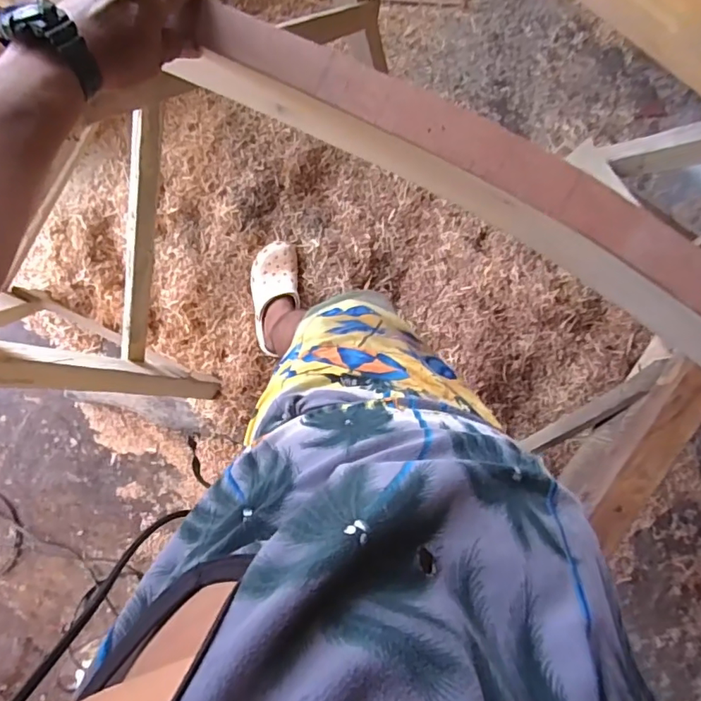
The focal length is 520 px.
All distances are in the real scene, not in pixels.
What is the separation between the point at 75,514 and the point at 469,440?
1.473 meters

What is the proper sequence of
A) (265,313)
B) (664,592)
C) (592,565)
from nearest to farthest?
1. (592,565)
2. (265,313)
3. (664,592)

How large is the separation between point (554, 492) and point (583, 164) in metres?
0.885

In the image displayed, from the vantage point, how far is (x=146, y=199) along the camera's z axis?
813 millimetres

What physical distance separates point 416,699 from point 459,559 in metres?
0.107

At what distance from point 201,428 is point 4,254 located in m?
1.150

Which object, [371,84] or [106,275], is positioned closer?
[371,84]

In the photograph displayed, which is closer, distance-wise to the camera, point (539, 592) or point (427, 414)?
point (539, 592)

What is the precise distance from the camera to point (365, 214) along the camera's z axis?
1.435 meters

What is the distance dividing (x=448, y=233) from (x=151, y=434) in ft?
3.294

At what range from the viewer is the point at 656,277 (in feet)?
1.703

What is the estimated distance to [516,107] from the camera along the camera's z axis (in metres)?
1.516

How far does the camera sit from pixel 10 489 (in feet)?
4.691

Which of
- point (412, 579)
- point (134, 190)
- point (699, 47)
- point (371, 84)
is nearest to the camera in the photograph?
point (412, 579)

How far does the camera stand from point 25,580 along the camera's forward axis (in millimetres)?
1448

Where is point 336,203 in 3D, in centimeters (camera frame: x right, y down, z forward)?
(-4.6, -41.5, 143.5)

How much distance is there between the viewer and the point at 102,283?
1.370m

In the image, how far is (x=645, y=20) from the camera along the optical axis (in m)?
0.580

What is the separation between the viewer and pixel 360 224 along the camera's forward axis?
1430 millimetres

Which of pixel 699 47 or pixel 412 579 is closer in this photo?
pixel 412 579

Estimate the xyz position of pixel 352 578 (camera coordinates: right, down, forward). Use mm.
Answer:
(0, 84, 194)

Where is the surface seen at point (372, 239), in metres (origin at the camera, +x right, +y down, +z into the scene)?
(0.054, -0.311, 1.426)

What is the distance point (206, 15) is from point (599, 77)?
4.729ft
